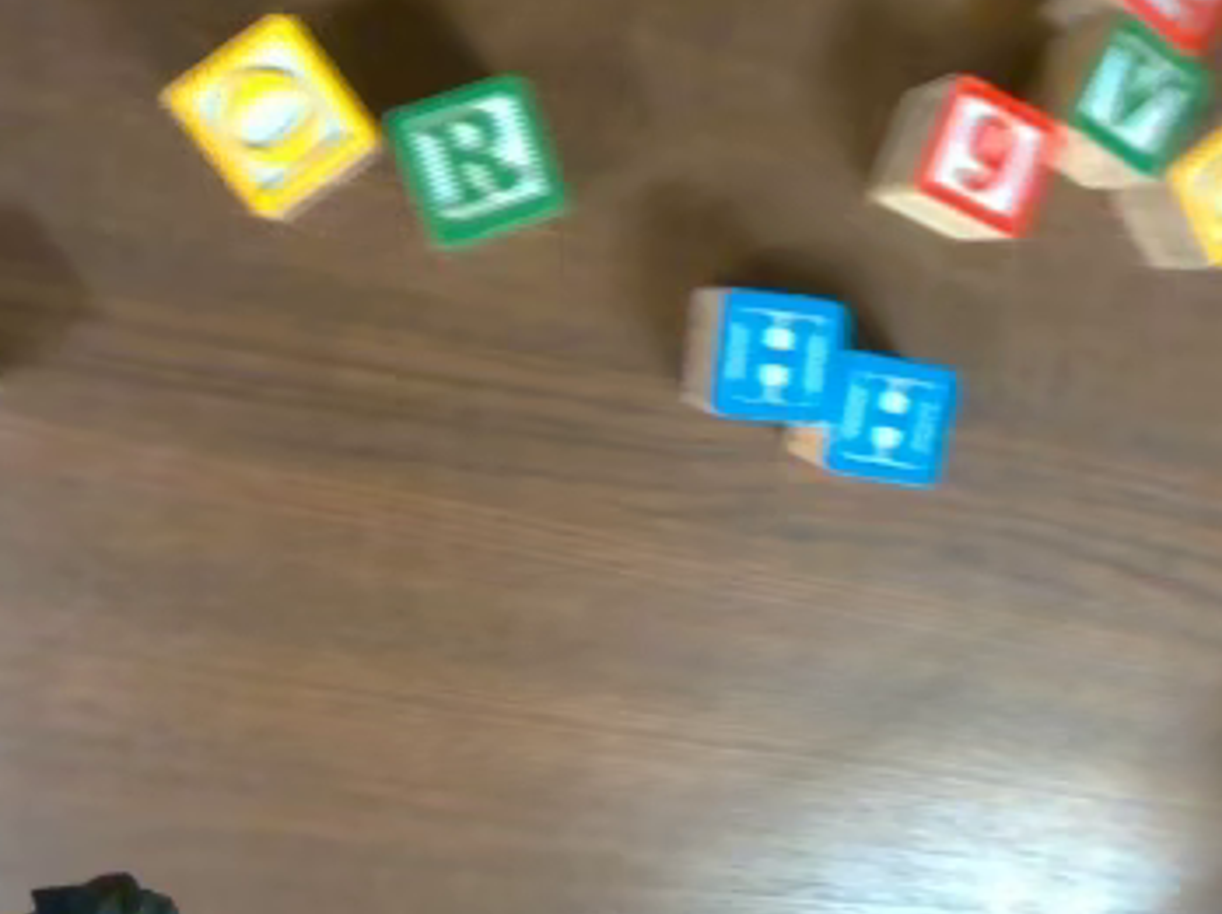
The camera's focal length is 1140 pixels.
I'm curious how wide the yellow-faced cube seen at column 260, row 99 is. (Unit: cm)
3.2

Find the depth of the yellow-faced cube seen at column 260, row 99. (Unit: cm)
23.6

